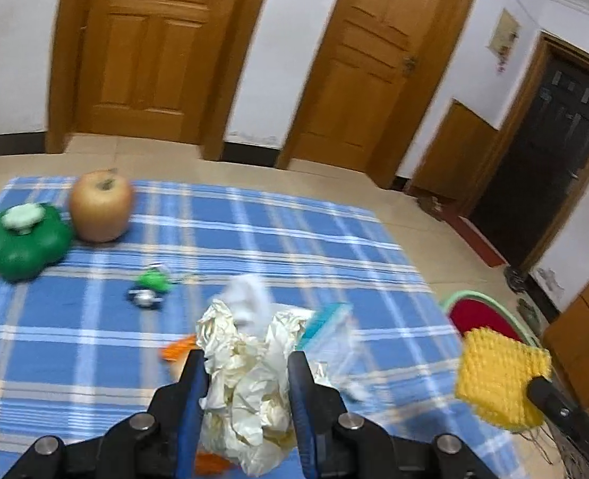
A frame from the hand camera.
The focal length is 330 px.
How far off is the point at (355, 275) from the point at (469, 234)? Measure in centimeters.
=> 255.2 centimeters
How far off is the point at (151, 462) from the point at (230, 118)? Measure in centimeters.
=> 180.8 centimeters
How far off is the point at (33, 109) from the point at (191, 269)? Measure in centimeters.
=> 163.9 centimeters
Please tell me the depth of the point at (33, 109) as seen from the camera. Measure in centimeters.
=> 116.1 centimeters
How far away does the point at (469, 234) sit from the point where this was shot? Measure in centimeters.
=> 249.6 centimeters
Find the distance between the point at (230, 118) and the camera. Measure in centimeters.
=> 168.6 centimeters
